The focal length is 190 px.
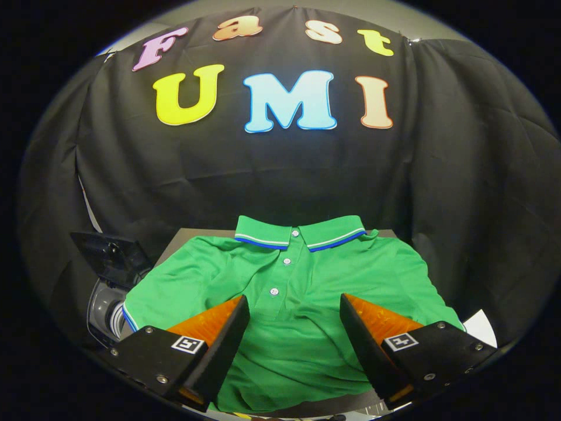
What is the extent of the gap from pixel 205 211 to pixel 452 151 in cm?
109.2

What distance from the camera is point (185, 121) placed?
0.634 m

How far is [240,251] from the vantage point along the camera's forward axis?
24.7 cm

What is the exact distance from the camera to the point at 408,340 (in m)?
0.054

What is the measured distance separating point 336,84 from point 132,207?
3.489 ft

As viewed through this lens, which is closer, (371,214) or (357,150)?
(357,150)

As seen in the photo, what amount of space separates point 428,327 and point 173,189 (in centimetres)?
88.2

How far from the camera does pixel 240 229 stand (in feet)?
0.868

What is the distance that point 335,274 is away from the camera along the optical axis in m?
0.199

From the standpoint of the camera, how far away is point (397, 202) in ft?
2.702

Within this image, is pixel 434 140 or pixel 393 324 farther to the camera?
pixel 434 140

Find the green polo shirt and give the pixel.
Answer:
(292, 280)

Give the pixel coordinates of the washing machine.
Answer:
(108,292)

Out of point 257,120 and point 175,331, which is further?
point 257,120

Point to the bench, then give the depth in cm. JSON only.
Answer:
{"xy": [178, 237], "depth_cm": 29.3}

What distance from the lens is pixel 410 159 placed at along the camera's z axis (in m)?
0.711

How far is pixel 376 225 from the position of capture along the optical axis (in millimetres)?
883

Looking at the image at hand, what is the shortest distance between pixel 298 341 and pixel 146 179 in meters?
0.867

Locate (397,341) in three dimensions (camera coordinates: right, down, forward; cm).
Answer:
(5.4, 7.1, 5.6)

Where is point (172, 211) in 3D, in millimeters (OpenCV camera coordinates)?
(-486, -1, 765)
